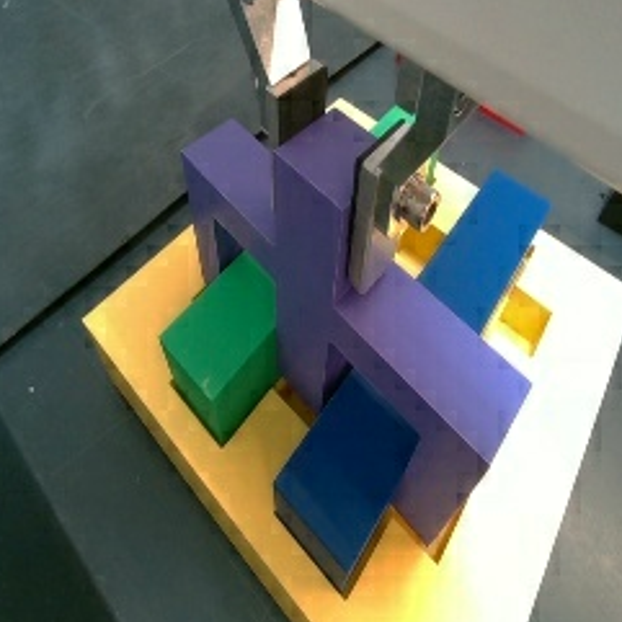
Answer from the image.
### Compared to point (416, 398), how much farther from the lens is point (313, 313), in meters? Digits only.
0.025

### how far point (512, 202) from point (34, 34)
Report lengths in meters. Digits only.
0.323

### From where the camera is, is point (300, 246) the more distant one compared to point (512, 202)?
No.

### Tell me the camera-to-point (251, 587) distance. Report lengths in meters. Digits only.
0.207

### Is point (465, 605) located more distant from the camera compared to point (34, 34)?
No.

